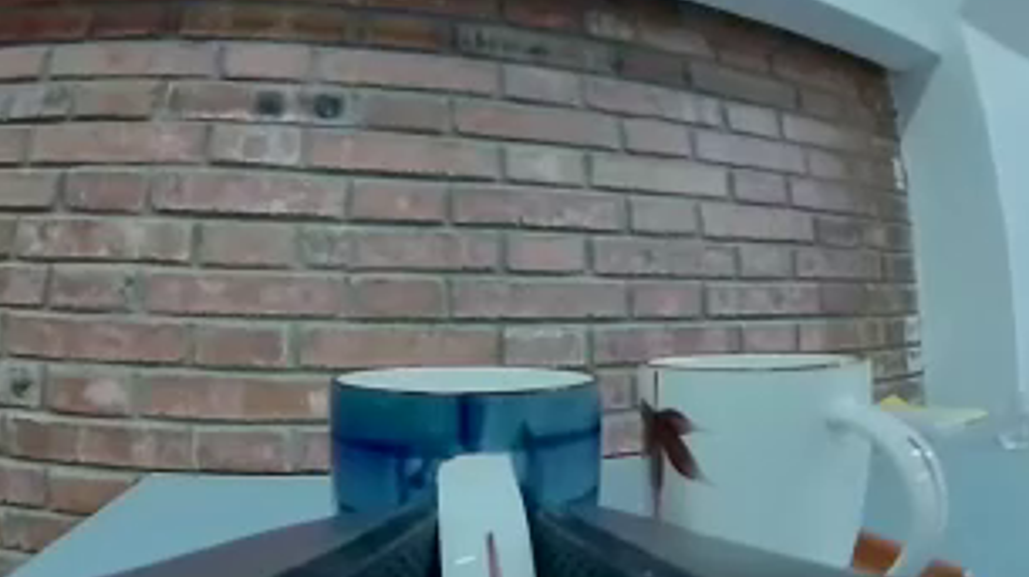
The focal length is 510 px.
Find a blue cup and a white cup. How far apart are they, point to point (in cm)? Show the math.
Blue cup: at (463, 409), depth ~ 11.0 cm
White cup: at (767, 453), depth ~ 12.5 cm
Difference in the image plane ~ 8.4 cm
Depth difference = 12.5 - 11.0 = 1.5 cm
Total distance = sqrt(difference in the image plane**2 + depth difference**2) = sqrt(8.4**2 + 1.5**2) = 8.5 cm
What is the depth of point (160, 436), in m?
0.490
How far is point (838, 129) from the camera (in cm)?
78.7
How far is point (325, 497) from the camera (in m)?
0.469
